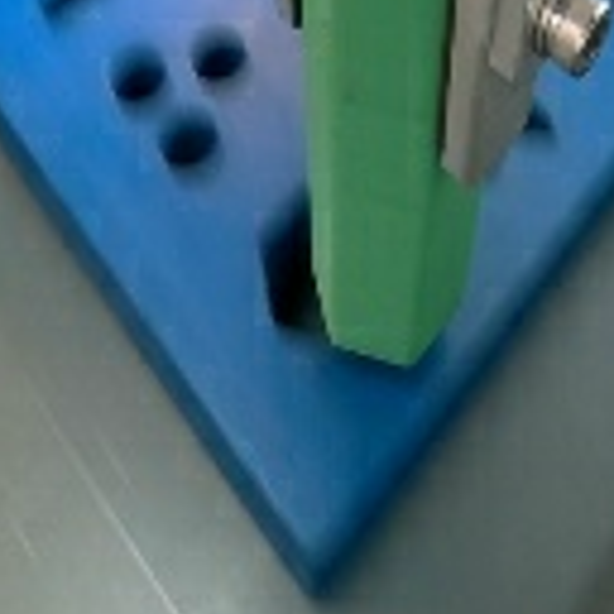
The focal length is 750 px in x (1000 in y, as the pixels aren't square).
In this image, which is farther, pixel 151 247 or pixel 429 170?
pixel 151 247

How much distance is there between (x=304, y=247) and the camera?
244 mm

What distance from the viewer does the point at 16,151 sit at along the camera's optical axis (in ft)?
0.860

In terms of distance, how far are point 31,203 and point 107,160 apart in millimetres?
71

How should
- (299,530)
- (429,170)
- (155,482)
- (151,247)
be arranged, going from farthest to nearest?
1. (155,482)
2. (151,247)
3. (299,530)
4. (429,170)

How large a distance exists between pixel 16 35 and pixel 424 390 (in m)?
0.162

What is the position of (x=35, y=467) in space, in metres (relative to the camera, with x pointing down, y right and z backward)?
(0.039, -0.088, -0.255)

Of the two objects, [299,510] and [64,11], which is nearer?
[299,510]

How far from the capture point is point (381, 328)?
181 mm

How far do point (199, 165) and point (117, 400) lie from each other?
0.218 feet

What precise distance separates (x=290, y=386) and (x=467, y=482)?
0.076 metres

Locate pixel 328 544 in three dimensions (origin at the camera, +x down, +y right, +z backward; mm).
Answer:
(45, 6, -196)

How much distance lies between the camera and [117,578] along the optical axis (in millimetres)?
243

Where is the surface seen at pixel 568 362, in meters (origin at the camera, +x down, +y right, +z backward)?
(0.015, 0.093, -0.263)

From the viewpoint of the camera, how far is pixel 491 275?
0.218 metres

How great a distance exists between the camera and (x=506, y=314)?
21.7cm

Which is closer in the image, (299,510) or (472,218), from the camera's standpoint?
(472,218)

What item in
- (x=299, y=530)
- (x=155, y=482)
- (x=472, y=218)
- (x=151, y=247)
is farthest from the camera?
(x=155, y=482)

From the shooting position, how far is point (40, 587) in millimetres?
242

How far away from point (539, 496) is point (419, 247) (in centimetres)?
11.8

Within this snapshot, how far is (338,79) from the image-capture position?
136 millimetres

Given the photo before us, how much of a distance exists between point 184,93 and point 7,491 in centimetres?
11.2

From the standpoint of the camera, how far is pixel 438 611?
0.775ft
